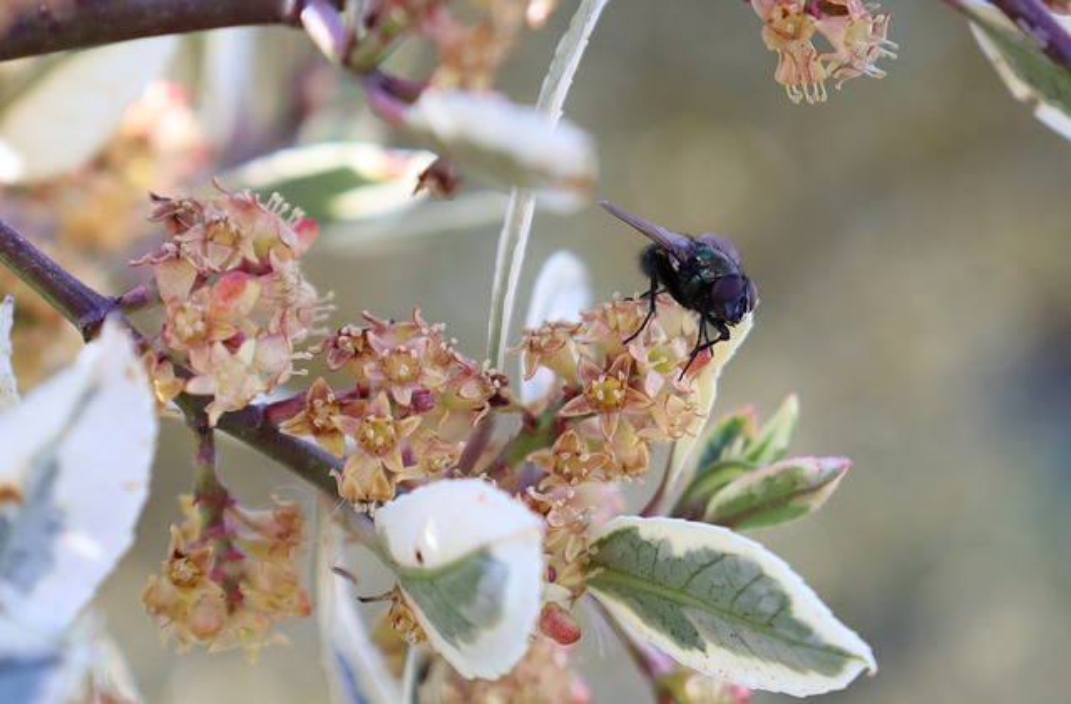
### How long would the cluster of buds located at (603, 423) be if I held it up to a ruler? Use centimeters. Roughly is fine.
2 centimeters.

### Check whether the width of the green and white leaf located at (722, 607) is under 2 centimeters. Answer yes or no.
Yes.

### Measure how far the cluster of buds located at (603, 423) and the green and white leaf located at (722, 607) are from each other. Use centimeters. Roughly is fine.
1 centimeter.

